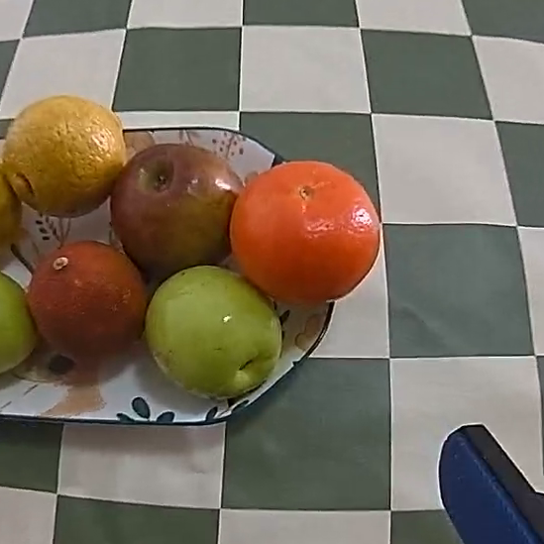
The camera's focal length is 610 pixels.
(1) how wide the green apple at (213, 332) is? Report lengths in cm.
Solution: 5.7 cm.
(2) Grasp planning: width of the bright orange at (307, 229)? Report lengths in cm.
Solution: 6.1 cm.
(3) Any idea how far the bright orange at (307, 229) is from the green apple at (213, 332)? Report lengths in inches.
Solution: 2.2 in.
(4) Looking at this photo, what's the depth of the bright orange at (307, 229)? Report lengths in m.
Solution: 0.236 m.
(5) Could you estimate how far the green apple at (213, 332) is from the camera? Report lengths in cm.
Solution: 24.1 cm.
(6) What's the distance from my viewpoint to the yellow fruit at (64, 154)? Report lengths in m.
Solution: 0.266 m.
